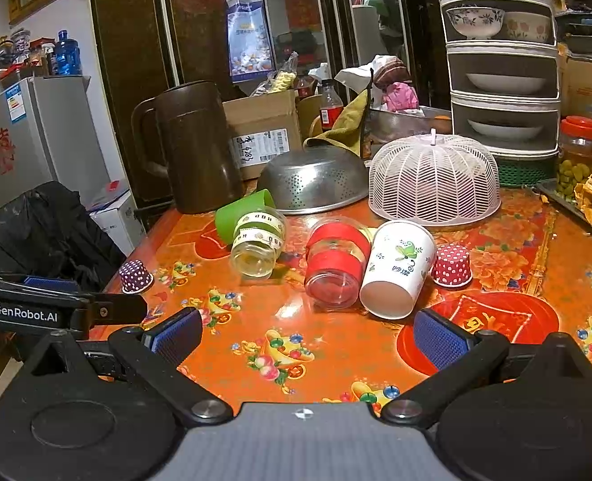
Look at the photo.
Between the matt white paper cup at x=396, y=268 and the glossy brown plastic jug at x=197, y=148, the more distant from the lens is the glossy brown plastic jug.
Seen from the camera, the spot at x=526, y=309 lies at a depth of 26.7 cm.
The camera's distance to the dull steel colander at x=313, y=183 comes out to 55.7 cm.
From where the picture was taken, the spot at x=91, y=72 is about 143.1 cm away.
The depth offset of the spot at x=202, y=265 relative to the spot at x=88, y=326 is 32.1 cm.
